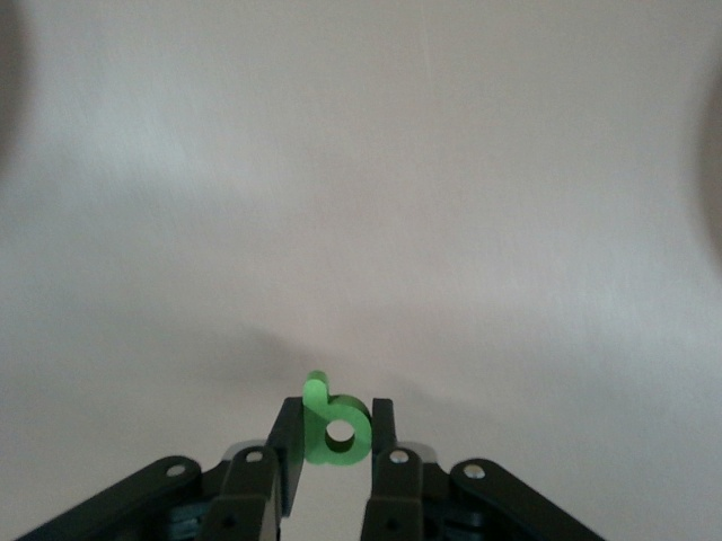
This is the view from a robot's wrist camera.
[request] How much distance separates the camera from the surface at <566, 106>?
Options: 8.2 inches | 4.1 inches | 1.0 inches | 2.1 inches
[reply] 8.2 inches
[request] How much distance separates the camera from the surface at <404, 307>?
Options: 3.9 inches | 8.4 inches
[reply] 8.4 inches
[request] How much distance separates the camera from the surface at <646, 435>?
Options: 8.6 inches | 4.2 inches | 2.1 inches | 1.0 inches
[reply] 8.6 inches
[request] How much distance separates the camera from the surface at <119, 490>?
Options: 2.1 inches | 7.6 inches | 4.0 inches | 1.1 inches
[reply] 4.0 inches
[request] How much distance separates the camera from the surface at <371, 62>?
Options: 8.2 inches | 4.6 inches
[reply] 8.2 inches
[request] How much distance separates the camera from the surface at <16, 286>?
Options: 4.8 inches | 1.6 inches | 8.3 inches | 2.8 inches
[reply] 8.3 inches
